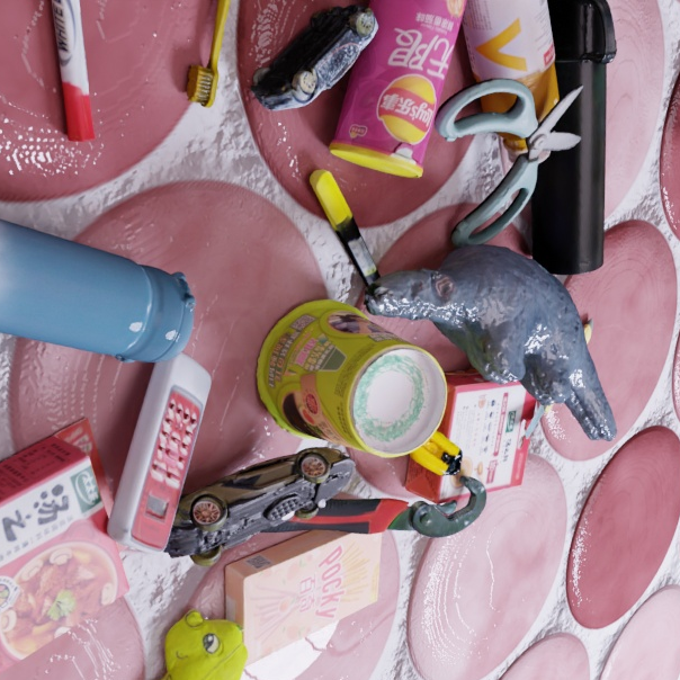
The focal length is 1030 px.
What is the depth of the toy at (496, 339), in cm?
89.4
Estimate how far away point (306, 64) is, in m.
0.69
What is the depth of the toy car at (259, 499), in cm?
76.7
